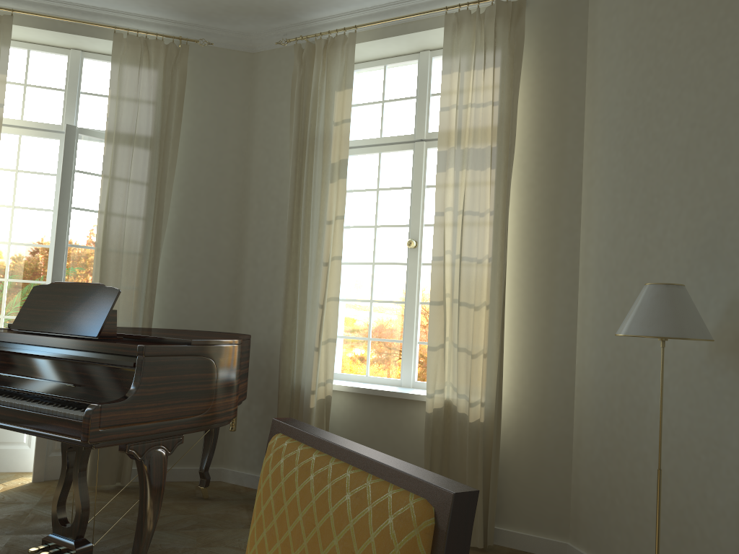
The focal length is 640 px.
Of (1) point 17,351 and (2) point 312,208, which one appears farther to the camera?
(2) point 312,208

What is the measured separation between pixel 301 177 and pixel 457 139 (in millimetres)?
1246

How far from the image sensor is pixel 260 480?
1.37 meters

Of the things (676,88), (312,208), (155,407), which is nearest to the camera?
(155,407)

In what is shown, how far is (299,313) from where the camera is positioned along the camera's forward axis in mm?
4656

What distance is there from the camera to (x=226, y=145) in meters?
5.22

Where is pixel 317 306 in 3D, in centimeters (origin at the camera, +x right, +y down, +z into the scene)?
(-37, 21, 450)

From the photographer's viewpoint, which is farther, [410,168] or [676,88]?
[410,168]

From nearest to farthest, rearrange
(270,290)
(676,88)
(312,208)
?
(676,88)
(312,208)
(270,290)

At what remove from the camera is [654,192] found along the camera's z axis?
3.28 meters

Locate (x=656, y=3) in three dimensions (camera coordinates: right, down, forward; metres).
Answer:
(1.51, -1.44, 3.37)

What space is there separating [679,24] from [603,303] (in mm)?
1485

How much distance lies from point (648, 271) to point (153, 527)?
8.89 feet

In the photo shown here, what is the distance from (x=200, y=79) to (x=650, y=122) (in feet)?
11.4

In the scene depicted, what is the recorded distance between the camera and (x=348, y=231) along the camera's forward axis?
5.08 m

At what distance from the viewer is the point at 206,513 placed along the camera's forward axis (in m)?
4.21

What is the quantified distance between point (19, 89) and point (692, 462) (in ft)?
17.5

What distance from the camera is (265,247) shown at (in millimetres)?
5066

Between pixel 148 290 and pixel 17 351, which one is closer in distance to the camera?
pixel 17 351

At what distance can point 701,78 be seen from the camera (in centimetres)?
302

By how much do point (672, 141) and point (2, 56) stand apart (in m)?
4.51

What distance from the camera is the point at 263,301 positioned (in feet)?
16.5

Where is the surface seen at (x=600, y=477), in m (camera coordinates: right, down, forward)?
(1.27, 1.10, 3.52)
